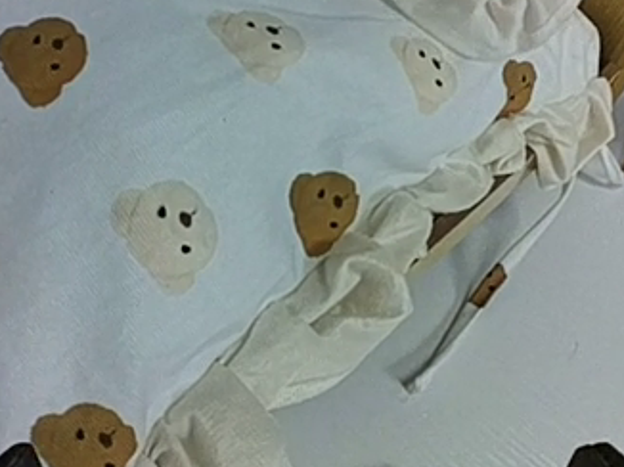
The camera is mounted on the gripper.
<question>From where this photo was taken, how far away is the point at [234, 73]?</question>
<answer>0.234 m</answer>
<question>The point at [121, 136] — depth?</question>
<answer>0.218 m</answer>
<question>What's the straight distance from the point at [159, 299] over to the point at [121, 136]?</question>
<answer>0.057 m</answer>
<question>What is the depth value of the point at [464, 173]?</question>
<answer>0.327 m</answer>
<question>Say the depth of the point at [490, 182].</question>
<answer>0.337 m</answer>
<question>How far away from the viewer does the point at [25, 81] sit?</question>
<answer>0.219 m</answer>
<question>Give the depth of the point at [203, 222] relative to the camera.</question>
<answer>0.226 m</answer>
<question>Can you tell how far the point at [159, 299] is from the camera?</question>
<answer>0.217 m</answer>
